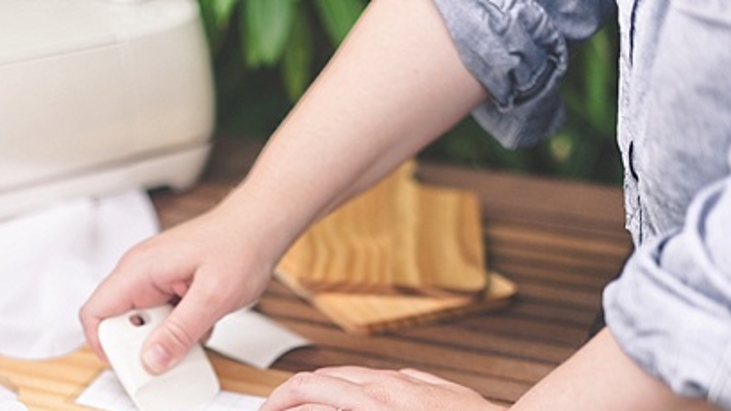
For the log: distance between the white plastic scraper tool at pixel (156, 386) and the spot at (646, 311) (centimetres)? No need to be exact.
36 cm or so.
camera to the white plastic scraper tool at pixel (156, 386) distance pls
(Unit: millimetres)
About 1398 mm.
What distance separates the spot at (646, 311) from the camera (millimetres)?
The spot at (646, 311) sits about 1150 mm away.
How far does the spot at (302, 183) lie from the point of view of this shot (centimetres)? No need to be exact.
The spot at (302, 183) sits about 147 cm away.
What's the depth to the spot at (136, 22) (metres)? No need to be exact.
It's roughly 1.65 m from the lens.
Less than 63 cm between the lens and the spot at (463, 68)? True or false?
False
